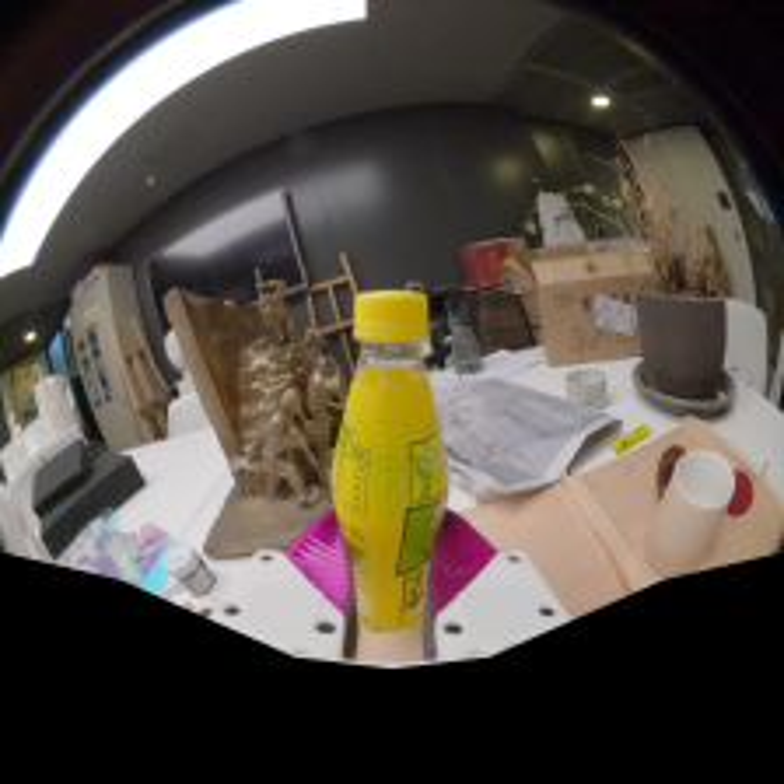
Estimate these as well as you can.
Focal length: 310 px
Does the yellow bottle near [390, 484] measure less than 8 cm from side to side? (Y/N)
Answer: Y
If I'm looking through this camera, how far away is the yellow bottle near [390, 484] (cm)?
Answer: 10.5 cm
